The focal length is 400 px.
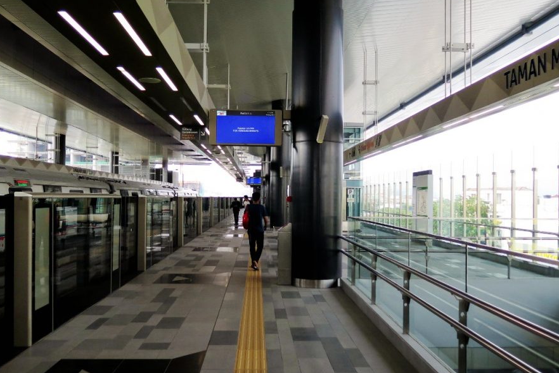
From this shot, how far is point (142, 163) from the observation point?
1167 inches

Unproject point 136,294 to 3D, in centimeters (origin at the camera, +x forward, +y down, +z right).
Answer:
(619, 169, -224)

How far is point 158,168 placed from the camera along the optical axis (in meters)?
33.5

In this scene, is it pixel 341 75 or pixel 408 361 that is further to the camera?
pixel 341 75

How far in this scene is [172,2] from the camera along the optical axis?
636cm

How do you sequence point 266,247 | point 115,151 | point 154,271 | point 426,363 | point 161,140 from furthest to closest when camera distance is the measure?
point 115,151, point 161,140, point 266,247, point 154,271, point 426,363

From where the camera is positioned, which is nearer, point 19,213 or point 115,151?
point 19,213

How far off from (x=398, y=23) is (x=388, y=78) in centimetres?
457

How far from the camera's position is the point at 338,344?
13.3 feet

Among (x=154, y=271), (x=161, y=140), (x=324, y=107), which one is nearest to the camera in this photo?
(x=324, y=107)

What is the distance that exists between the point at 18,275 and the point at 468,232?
38.9 ft

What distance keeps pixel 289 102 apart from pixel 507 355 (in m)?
15.7

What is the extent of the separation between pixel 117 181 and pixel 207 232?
17.2 feet

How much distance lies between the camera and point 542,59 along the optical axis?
3.85m

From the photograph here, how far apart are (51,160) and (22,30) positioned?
13.6 meters

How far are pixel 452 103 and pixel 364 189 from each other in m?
20.9

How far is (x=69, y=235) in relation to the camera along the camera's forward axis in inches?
193

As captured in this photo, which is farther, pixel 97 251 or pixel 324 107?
pixel 324 107

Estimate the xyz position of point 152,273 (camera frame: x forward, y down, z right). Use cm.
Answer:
(797, 175, -256)

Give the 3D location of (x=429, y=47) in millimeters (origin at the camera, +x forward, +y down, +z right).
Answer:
(11080, -3895, 4186)

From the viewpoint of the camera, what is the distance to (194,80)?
7.06 meters

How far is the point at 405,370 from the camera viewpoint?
3.48m

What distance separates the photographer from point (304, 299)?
595 centimetres
